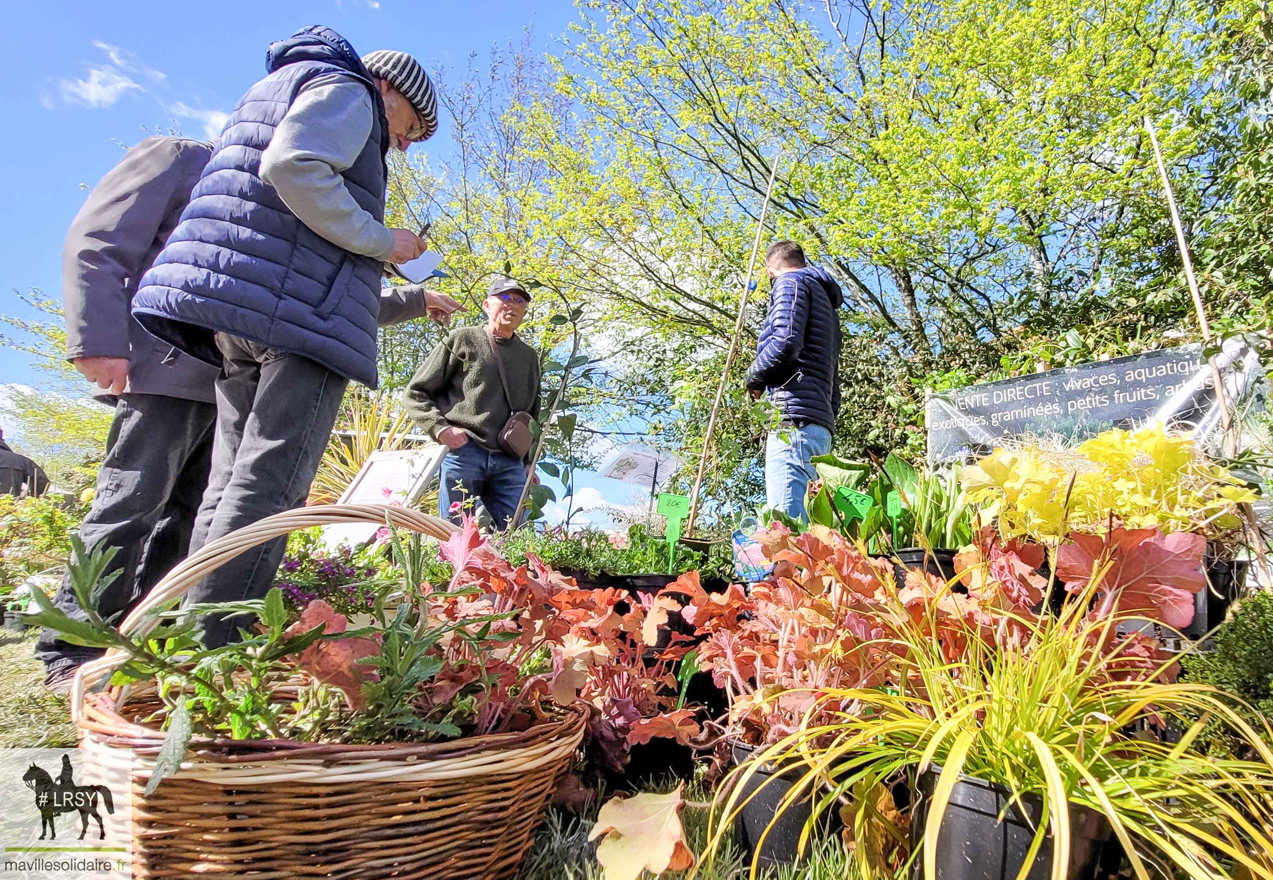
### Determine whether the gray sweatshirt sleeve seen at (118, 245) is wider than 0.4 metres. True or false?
False

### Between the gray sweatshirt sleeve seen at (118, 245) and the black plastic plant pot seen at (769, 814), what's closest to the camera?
The black plastic plant pot

